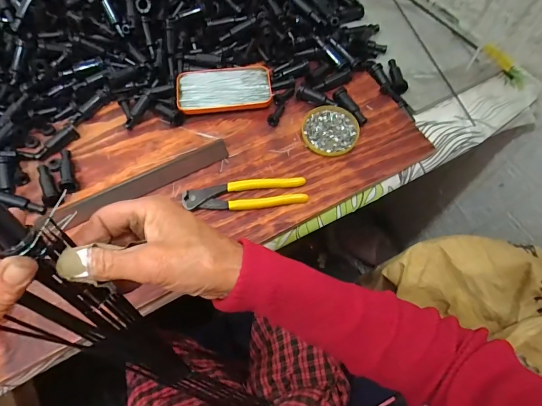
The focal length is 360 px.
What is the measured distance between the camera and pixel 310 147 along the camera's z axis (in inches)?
20.72

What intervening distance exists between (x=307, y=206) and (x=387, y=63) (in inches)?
12.00

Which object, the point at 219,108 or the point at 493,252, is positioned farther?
the point at 493,252

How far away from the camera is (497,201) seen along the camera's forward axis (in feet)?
2.57

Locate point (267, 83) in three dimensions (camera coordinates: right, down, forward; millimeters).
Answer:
(-5, -189, 565)

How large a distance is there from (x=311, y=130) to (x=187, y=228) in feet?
1.09

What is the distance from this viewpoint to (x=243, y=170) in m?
0.52

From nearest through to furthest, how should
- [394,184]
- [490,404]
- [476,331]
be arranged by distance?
[490,404]
[476,331]
[394,184]

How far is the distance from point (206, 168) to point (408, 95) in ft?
1.15

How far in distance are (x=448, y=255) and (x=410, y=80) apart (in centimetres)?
32.6

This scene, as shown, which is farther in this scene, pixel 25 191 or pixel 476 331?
pixel 25 191

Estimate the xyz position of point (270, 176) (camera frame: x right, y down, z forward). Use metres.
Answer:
(0.000, -0.038, 0.514)

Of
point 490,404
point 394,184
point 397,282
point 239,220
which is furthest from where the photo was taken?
point 397,282

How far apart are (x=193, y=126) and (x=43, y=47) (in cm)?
25.0

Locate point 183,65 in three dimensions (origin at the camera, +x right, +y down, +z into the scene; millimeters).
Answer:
(-142, -223, 581)

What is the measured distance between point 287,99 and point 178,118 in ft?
0.57

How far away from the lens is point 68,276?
0.781 feet

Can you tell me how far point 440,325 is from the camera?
0.989ft

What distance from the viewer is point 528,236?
2.460 feet

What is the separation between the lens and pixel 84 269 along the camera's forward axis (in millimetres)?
240

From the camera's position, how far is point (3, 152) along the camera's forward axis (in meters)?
0.50

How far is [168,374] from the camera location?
13.60 inches

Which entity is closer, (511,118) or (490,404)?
(490,404)
